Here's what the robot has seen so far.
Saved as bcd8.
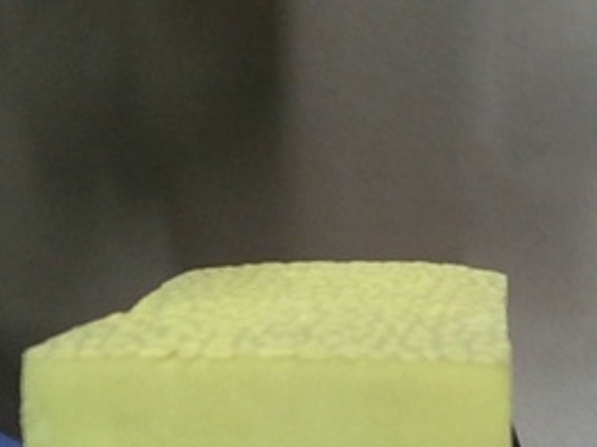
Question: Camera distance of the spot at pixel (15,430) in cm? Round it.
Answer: 23

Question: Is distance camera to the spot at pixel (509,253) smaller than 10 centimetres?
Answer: nope

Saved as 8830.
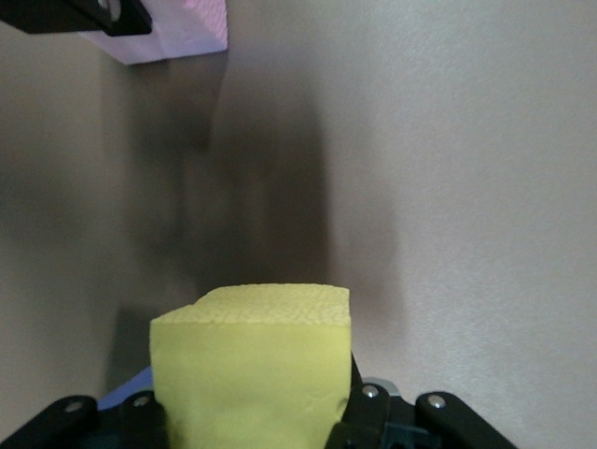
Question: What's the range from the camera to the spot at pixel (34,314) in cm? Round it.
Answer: 21

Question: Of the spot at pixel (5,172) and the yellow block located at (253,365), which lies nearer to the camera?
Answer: yellow block located at (253,365)

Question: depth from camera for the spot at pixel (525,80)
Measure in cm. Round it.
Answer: 17

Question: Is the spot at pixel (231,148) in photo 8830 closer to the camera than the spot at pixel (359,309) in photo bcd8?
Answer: nope

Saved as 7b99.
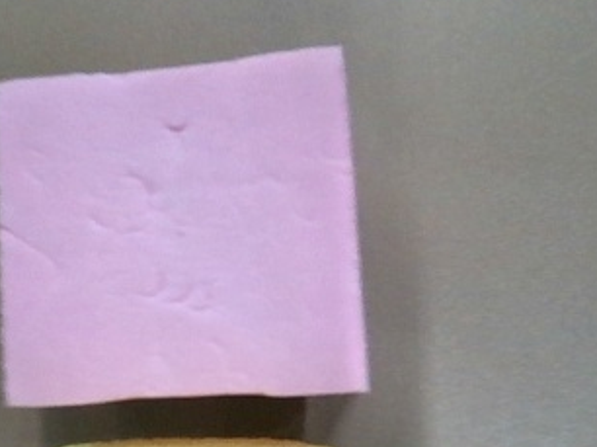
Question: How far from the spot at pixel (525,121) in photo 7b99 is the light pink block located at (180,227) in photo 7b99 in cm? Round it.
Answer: 10

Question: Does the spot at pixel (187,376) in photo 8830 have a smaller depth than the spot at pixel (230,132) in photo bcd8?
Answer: yep

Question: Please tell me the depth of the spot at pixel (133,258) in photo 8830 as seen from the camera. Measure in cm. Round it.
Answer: 20

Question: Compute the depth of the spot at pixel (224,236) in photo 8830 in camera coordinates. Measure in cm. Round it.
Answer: 19

